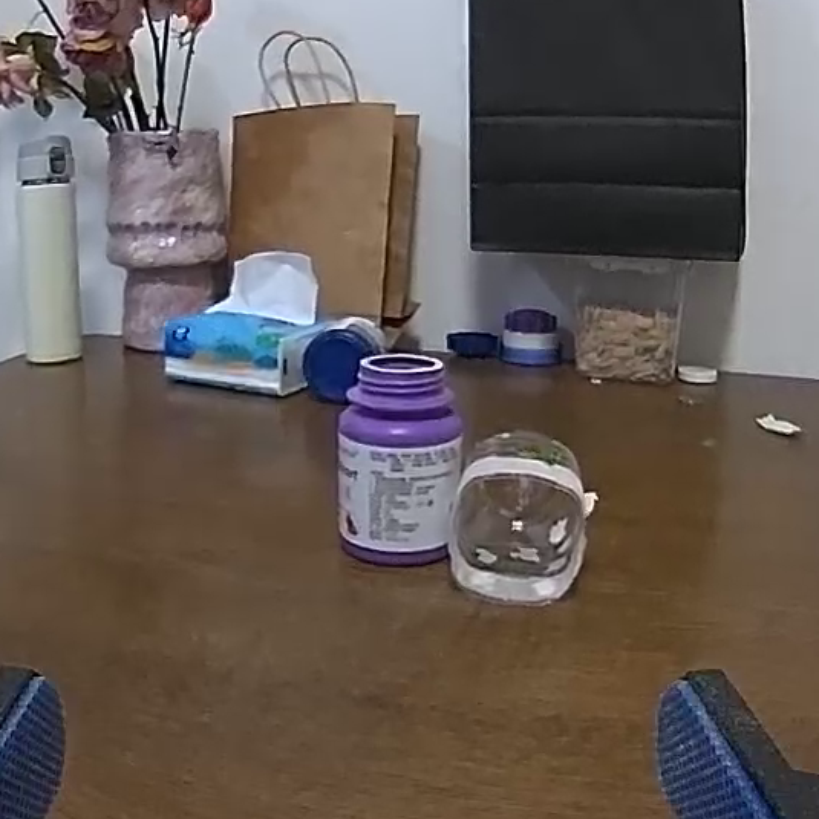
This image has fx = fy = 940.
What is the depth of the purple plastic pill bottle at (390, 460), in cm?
47.4
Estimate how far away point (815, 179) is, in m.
0.852
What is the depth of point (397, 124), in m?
0.910
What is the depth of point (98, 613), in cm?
42.2
